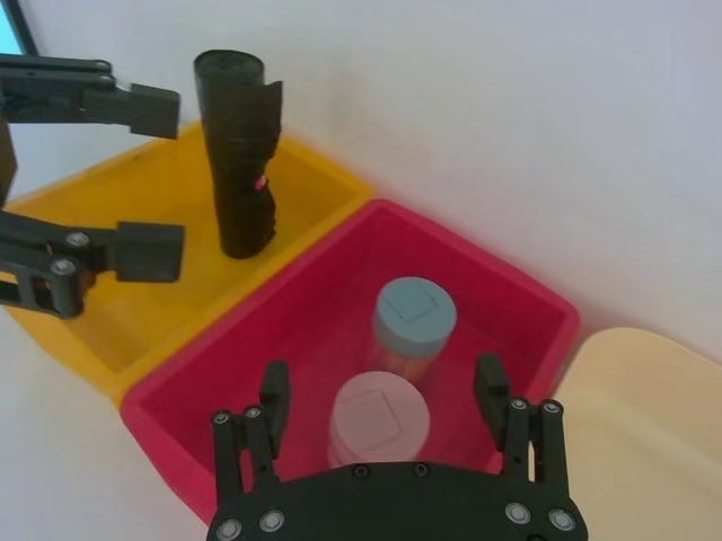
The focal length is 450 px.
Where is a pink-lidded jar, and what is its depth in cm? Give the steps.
Position in the image: (380, 420)
Edge pixels: (331, 418), (430, 418)
Size in pixels = 430 - 331 = 99 px
Actual size ≈ 5.2 cm
Distance = focal length · actual size / size in pixels = 450 · 5.2 / 99 = 23.6 cm
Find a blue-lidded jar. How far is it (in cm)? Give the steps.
Position in the image: (414, 319)
Edge pixels: (374, 316), (447, 339)
Size in pixels = √((447 - 374)² + (339 - 316)²) = 77 px
Actual size ≈ 4.6 cm
Distance = focal length · actual size / size in pixels = 450 · 4.6 / 77 = 26.9 cm
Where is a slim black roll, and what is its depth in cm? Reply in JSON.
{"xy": [238, 158], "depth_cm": 31.3}
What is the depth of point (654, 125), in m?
0.242
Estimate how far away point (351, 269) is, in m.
0.388
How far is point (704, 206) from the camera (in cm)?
24.8
